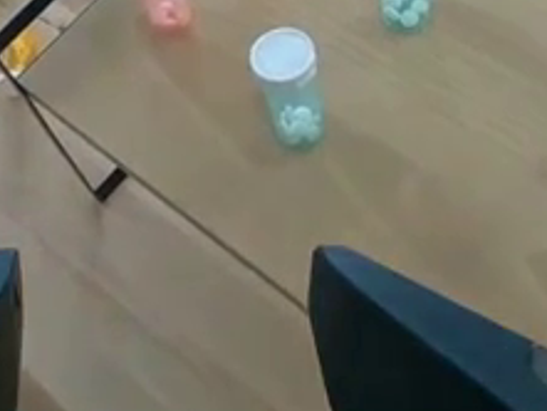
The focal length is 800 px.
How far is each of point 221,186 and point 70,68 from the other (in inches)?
4.59

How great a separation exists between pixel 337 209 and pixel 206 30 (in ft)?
0.41

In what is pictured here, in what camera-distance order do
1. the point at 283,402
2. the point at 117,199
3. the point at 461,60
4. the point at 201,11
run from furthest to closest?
the point at 117,199 → the point at 283,402 → the point at 201,11 → the point at 461,60

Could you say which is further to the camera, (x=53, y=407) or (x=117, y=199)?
(x=117, y=199)

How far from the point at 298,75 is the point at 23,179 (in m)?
0.31

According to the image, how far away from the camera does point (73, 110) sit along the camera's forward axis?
41.3cm

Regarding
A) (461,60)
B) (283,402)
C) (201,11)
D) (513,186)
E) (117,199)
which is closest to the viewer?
(513,186)

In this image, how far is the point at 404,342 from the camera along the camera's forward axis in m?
0.09

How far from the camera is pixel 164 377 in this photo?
0.50m

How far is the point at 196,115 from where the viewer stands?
401 millimetres

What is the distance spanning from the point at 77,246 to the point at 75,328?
58 millimetres

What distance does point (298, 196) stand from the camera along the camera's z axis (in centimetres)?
37.3

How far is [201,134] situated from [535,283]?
0.16 metres

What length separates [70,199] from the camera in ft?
1.85

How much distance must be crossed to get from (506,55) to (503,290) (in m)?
0.11

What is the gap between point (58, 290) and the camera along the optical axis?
53.2 centimetres

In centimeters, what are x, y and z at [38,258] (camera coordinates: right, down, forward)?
(-16.4, 3.8, 54.4)

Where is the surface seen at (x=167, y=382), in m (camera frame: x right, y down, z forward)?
(-0.067, 0.108, 0.496)

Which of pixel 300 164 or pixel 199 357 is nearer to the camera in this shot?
pixel 300 164

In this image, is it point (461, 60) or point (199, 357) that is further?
point (199, 357)

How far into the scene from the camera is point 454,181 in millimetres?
368

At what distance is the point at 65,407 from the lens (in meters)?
0.50

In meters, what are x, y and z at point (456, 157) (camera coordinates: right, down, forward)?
(0.077, -0.022, 0.373)
